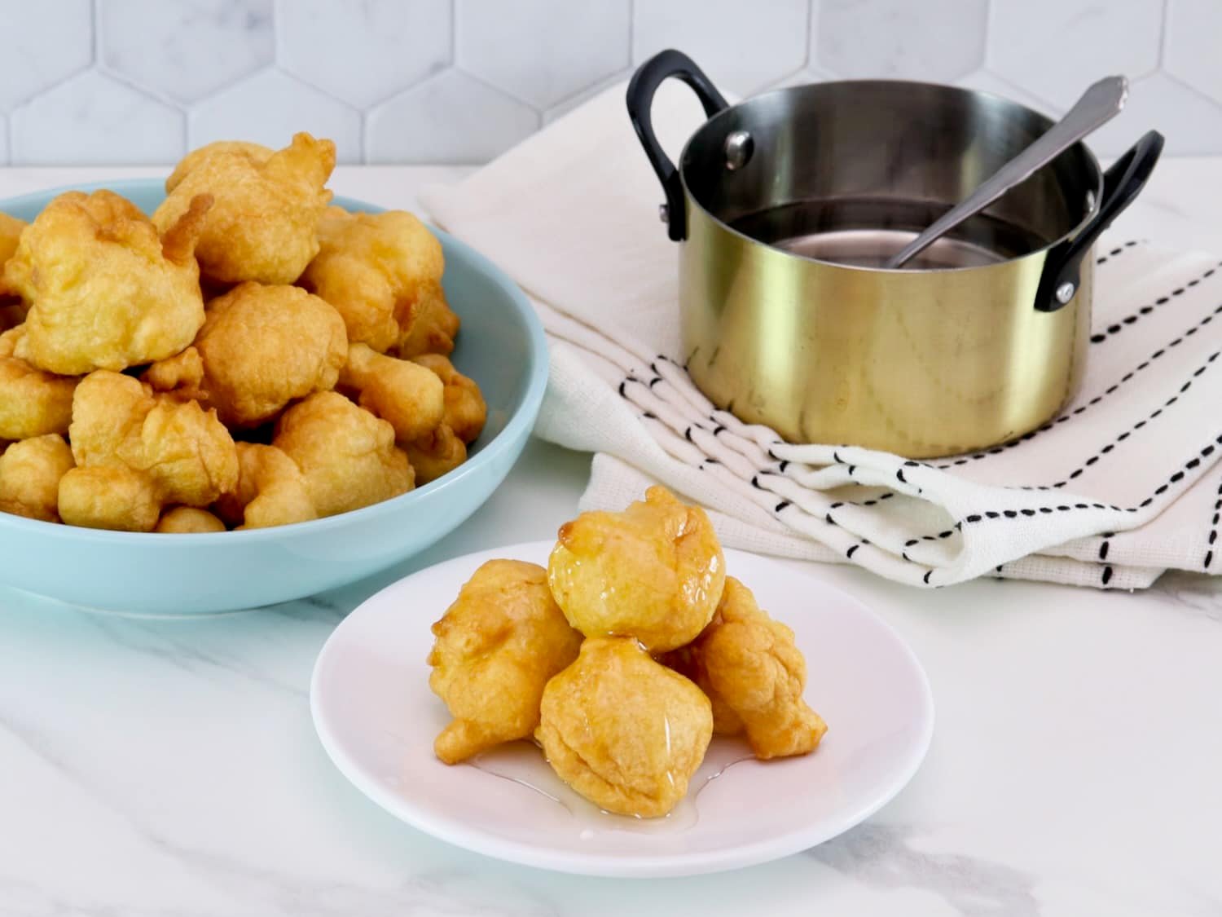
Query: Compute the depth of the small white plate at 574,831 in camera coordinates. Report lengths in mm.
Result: Looks like 632mm.
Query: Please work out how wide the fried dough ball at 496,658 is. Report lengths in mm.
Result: 33mm, roughly.
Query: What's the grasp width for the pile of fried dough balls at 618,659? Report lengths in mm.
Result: Close to 97mm.
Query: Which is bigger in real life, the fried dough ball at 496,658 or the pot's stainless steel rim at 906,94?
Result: That would be the pot's stainless steel rim.
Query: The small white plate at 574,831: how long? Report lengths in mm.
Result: I make the small white plate at 574,831 about 160mm.
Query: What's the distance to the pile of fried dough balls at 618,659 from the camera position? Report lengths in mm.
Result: Looks like 635mm.
